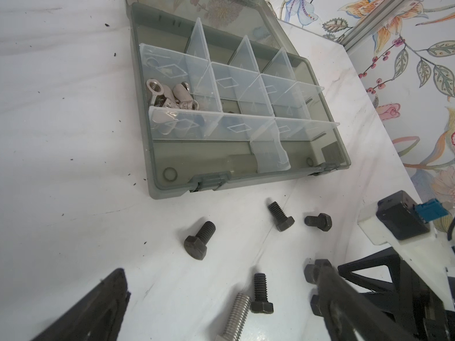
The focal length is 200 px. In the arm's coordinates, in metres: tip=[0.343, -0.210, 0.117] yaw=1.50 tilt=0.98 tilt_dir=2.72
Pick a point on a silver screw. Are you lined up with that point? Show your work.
Silver screw: at (242, 306)
Spot straight below the gripper: (168, 272)
Offset right in the picture ≈ 0.071 m
Offset up in the picture ≈ -0.029 m
Picture right, in the arm's axes = (cos(yaw), sin(yaw)) = (cos(1.50), sin(1.50)) = (0.071, 0.997)
Picture up, in the arm's axes = (-sin(yaw), cos(yaw)) = (-0.997, 0.071)
Move = offset right × picture right + offset up × picture up = 0.071 × (0.071, 0.997) + (-0.029) × (-0.997, 0.071) = (0.034, 0.069) m
New position = tip + move = (0.343, -0.210) + (0.034, 0.069) = (0.377, -0.141) m
Length of the move = √(0.034² + 0.069²) = 0.077 m
Lined up (within 0.02 m)? 0.077 ≥ 0.02, so no
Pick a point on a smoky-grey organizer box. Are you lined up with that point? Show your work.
Smoky-grey organizer box: at (215, 147)
Spot straight below the gripper: (168, 272)
Offset right in the picture ≈ 0.045 m
Offset up in the picture ≈ 0.134 m
Picture right, in the arm's axes = (cos(yaw), sin(yaw)) = (cos(1.50), sin(1.50)) = (0.071, 0.997)
Picture up, in the arm's axes = (-sin(yaw), cos(yaw)) = (-0.997, 0.071)
Move = offset right × picture right + offset up × picture up = 0.045 × (0.071, 0.997) + 0.134 × (-0.997, 0.071) = (-0.130, 0.054) m
New position = tip + move = (0.343, -0.210) + (-0.130, 0.054) = (0.213, -0.156) m
Length of the move = √((-0.130)² + 0.054²) = 0.141 m
Lined up (within 0.02 m)? 0.141 ≥ 0.02, so no
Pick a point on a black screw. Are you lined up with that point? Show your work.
Black screw: at (285, 222)
Spot straight below the gripper: (168, 272)
Offset right in the picture ≈ 0.134 m
Offset up in the picture ≈ 0.050 m
Picture right, in the arm's axes = (cos(yaw), sin(yaw)) = (cos(1.50), sin(1.50)) = (0.071, 0.997)
Picture up, in the arm's axes = (-sin(yaw), cos(yaw)) = (-0.997, 0.071)
Move = offset right × picture right + offset up × picture up = 0.134 × (0.071, 0.997) + 0.050 × (-0.997, 0.071) = (-0.040, 0.137) m
New position = tip + move = (0.343, -0.210) + (-0.040, 0.137) = (0.303, -0.073) m
Length of the move = √((-0.040)² + 0.137²) = 0.143 m
Lined up (within 0.02 m)? 0.143 ≥ 0.02, so no
